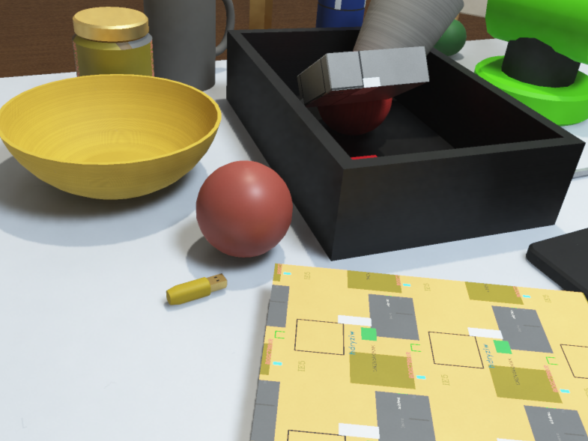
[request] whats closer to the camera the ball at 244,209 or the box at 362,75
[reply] the ball
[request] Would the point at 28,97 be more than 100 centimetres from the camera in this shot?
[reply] no
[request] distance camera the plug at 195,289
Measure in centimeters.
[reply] 37.7 centimetres
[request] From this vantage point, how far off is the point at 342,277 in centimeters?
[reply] 37.7 centimetres
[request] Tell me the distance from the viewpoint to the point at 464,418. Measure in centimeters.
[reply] 29.3 centimetres
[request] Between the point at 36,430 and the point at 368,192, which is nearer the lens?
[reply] the point at 36,430
